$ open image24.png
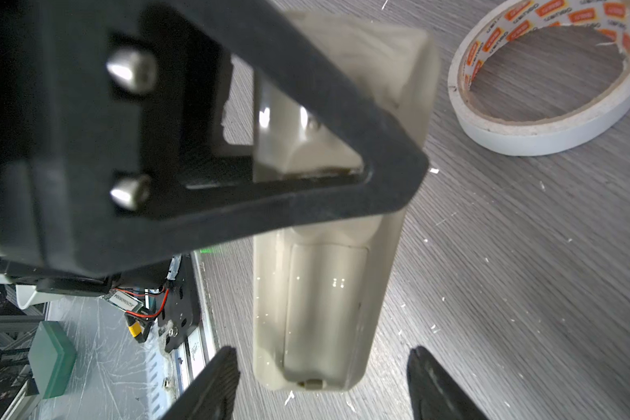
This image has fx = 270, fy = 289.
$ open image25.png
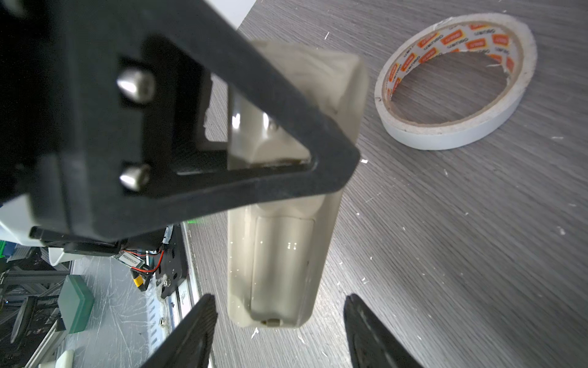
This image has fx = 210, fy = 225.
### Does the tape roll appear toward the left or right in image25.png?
Right

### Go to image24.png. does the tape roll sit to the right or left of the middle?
Right

